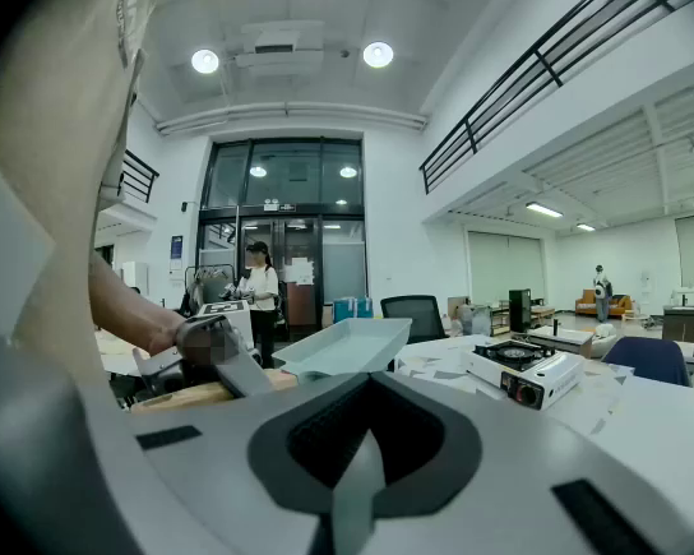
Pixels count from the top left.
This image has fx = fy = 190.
How far into the scene is the spot at (357, 174), counting from the camera? No need to be exact. Answer: 4.0 m
Locate the portable gas stove with one point. Answer: (522, 369)
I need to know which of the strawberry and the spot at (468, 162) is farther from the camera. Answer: This photo doesn't show any strawberry.
